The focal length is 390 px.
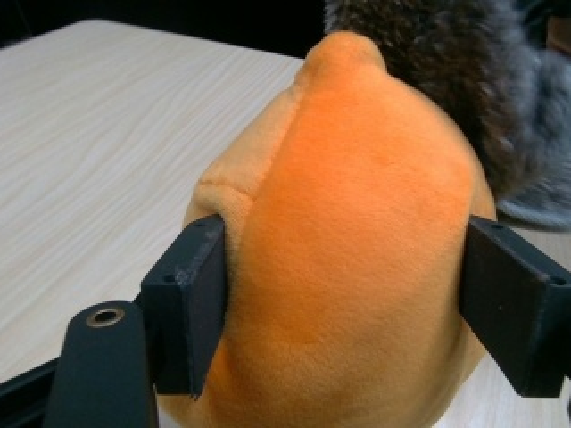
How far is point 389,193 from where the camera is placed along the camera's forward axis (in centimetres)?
7.9

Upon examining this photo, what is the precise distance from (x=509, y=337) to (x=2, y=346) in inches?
8.72

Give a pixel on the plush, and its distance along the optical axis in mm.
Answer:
[350,241], 78 mm

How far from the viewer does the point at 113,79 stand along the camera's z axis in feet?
1.350

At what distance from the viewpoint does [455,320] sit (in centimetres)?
8.8

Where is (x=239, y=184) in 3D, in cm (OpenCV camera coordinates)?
(-1.0, -0.6, 8.6)

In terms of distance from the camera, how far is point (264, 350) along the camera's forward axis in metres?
0.081

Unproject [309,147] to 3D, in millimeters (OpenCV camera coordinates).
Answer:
(5, -14, 82)

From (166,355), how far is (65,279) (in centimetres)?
18.7

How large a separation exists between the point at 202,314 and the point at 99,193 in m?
0.238

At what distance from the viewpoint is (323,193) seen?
7.9 centimetres

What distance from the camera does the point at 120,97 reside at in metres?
0.382

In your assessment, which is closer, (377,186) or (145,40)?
(377,186)

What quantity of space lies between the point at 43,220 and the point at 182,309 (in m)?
0.238

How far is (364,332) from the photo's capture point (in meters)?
0.077

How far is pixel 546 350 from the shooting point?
64 mm

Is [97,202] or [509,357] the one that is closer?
[509,357]

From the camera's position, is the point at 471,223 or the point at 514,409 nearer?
the point at 471,223
